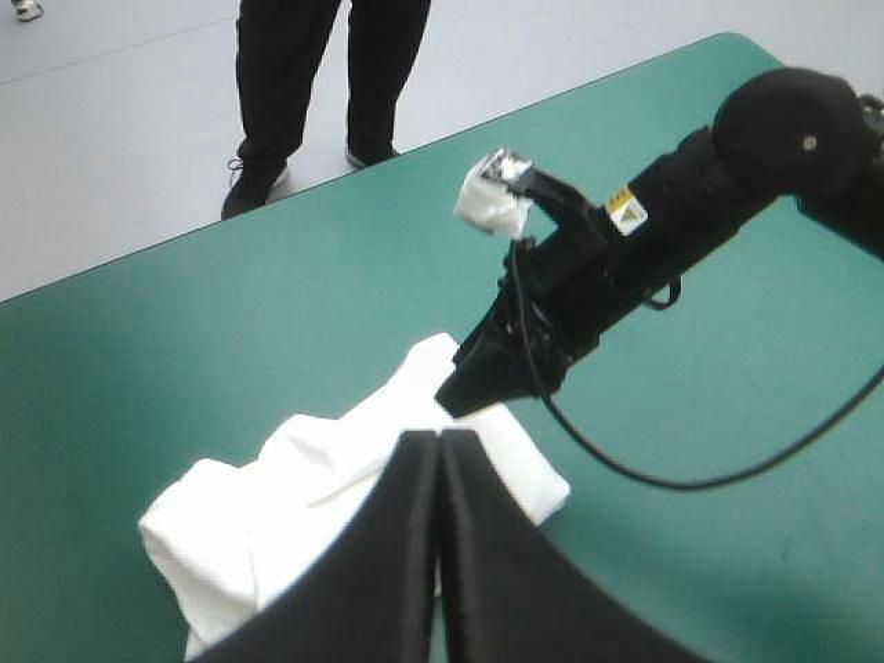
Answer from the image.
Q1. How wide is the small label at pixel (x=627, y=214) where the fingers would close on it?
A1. around 0.7 in

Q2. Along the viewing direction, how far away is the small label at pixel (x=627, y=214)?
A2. around 14.2 in

